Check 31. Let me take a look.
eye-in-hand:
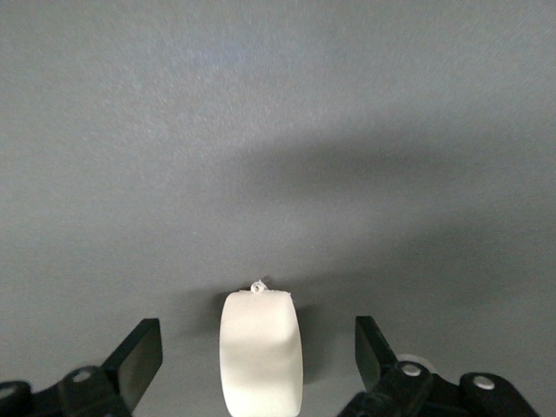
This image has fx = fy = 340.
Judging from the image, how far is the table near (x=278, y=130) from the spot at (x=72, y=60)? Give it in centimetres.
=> 10.1
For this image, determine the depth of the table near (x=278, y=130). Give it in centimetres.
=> 15.8
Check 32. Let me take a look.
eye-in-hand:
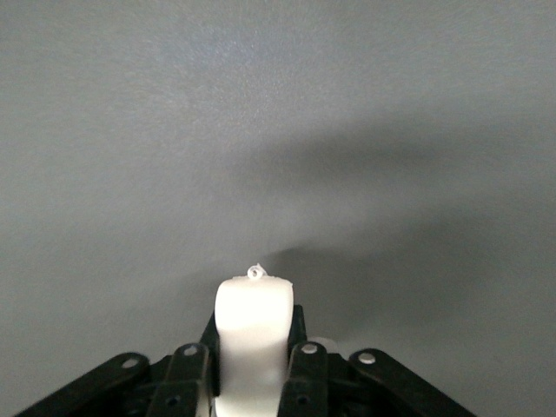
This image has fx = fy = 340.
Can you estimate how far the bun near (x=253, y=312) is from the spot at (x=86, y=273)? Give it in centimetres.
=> 12.5
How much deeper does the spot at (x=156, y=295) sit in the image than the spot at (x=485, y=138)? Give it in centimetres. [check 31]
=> 2.4
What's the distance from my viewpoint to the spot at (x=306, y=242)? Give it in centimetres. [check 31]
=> 16.9
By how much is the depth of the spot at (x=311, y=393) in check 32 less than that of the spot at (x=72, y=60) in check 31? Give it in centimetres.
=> 6.6
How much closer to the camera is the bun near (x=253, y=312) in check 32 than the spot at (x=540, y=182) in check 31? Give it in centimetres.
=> 2.5
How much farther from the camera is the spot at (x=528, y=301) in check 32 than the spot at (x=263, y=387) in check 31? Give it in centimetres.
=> 4.1
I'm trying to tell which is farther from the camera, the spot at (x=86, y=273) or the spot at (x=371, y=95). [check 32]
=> spot at (x=86, y=273)
